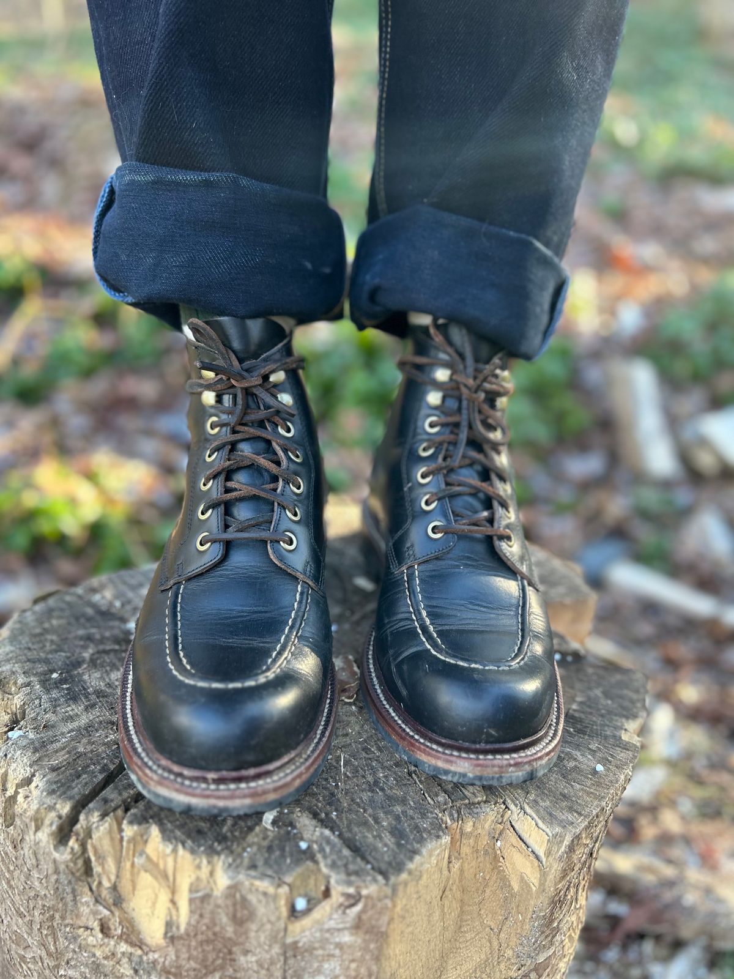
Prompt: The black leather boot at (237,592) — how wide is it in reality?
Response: 95 mm

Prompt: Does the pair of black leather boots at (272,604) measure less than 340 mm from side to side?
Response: yes

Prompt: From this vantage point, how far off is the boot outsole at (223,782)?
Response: 594 mm

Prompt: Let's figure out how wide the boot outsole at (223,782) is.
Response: 101 mm

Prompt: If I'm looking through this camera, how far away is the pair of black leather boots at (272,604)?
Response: 647 mm

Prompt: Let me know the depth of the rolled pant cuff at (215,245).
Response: 680 mm

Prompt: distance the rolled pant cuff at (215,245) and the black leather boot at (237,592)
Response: 202 mm

